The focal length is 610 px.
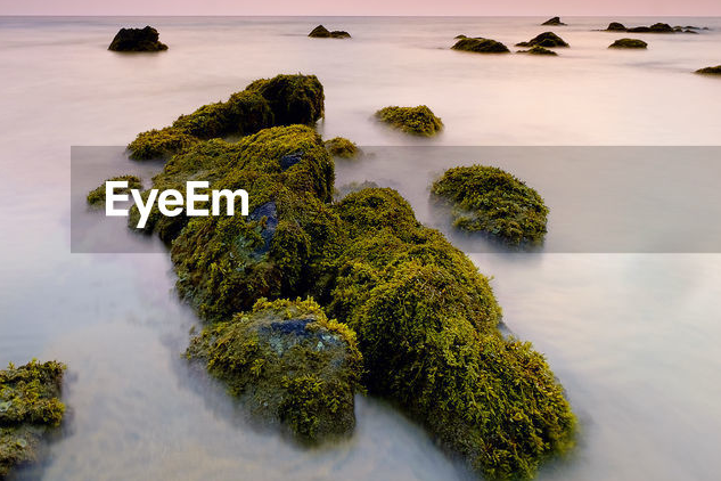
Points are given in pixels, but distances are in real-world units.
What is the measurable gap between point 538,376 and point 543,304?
148 centimetres

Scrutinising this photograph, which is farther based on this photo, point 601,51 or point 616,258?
point 601,51

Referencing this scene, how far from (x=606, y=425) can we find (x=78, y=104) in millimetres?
12821

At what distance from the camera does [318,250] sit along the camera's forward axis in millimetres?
4618

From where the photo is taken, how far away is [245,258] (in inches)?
173

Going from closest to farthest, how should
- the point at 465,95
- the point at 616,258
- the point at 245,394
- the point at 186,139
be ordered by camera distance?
the point at 245,394
the point at 616,258
the point at 186,139
the point at 465,95

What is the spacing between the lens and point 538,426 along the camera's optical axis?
3.37 meters

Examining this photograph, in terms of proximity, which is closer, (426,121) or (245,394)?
(245,394)

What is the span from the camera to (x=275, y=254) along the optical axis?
4.38 m

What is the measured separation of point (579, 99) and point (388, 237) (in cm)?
1372

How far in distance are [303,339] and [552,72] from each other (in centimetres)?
2246

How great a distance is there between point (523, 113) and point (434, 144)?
4234 mm

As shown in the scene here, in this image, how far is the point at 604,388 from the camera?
13.2ft

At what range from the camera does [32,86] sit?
15796 mm

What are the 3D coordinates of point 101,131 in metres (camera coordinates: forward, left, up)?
(10.42, 4.71, 1.98)

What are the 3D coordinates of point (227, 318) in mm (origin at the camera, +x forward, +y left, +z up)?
(4191, 944, -532)

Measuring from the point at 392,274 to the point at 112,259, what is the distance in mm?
2744

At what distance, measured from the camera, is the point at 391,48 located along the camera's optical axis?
34.9 m

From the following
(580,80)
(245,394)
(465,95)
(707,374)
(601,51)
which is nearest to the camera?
(245,394)

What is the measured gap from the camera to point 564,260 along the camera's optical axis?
19.3 feet

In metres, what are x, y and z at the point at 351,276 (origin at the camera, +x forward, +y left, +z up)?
(4.30, 0.09, -0.24)

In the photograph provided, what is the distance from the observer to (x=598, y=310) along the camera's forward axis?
4958 mm

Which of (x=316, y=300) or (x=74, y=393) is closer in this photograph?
(x=74, y=393)
